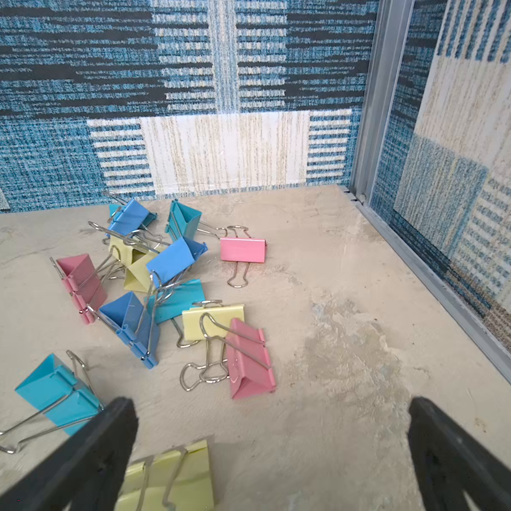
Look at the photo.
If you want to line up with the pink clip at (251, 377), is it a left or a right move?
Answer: Left!
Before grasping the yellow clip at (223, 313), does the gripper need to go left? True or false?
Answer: true
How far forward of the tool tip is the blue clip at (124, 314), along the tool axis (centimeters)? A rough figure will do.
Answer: Approximately 11cm.
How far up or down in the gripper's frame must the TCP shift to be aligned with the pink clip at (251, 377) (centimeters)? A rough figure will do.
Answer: Move 8cm down.
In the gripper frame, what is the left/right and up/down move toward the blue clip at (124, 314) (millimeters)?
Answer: Move 115mm to the left and 50mm down.
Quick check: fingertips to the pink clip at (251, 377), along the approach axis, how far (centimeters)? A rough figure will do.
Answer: Something like 8cm.
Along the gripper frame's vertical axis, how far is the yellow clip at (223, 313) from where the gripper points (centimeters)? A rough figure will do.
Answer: It's 6cm down in the gripper's frame.
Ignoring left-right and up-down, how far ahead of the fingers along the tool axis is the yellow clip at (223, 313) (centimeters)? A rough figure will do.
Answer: The yellow clip at (223, 313) is 13cm ahead.
